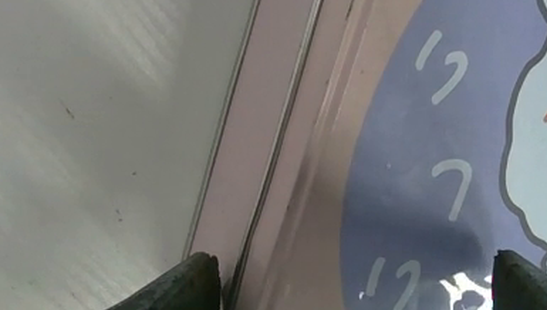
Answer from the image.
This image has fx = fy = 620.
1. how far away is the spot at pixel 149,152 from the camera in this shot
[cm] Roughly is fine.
17
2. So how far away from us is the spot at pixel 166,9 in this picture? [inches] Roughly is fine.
7
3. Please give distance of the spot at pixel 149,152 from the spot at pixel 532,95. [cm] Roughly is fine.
10
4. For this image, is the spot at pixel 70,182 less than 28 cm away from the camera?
yes
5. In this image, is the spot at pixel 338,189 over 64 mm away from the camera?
yes
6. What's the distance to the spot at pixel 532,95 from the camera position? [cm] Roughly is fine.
14
